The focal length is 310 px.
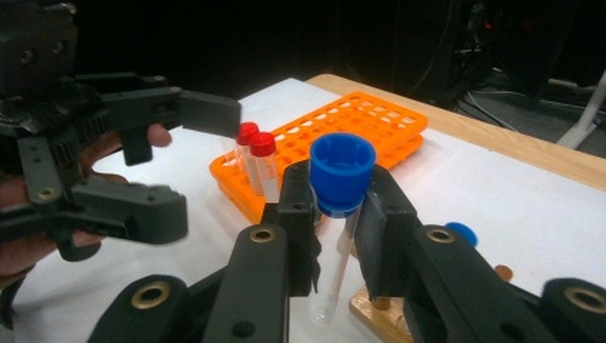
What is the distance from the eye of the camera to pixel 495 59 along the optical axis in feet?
6.018

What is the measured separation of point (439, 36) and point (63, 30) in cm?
149.8

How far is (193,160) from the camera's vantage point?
442 millimetres

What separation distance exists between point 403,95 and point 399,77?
0.303ft

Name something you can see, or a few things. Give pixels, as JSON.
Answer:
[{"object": "clear test tube", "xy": [336, 263]}]

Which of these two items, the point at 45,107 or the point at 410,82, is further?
the point at 410,82

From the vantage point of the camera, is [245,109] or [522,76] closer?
[245,109]

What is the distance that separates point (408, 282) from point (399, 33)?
1.568 m

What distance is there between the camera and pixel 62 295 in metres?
0.288

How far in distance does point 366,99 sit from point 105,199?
37.0cm

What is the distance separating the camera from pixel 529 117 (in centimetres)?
155.6

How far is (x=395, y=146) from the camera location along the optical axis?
350 mm

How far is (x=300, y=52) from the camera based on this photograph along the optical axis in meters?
1.540

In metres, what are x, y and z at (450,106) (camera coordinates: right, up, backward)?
(0.817, 0.355, -1.702)

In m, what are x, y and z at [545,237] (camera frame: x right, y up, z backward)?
(0.223, -0.061, -0.282)

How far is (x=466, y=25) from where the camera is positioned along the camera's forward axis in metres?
1.682

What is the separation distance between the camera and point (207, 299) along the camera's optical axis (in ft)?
0.204

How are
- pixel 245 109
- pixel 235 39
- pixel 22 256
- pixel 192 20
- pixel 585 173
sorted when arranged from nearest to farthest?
pixel 22 256
pixel 585 173
pixel 245 109
pixel 192 20
pixel 235 39
